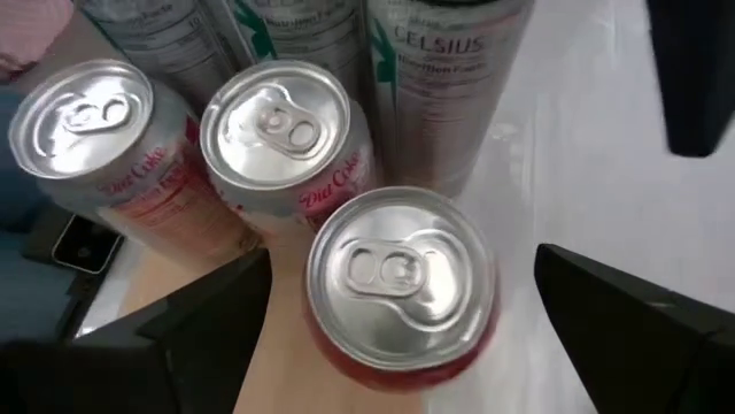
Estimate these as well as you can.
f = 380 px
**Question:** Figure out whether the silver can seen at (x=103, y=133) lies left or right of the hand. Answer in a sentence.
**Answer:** To center on the silver can seen at (x=103, y=133), the arm must translate left.

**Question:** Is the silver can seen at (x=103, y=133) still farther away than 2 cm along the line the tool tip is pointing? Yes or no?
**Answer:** yes

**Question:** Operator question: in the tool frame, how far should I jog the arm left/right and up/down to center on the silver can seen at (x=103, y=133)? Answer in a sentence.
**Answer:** In the gripper frame, pointing the fingers straight at the silver can seen at (x=103, y=133) calls for a shift of 10.6 cm left and 3.3 cm up.

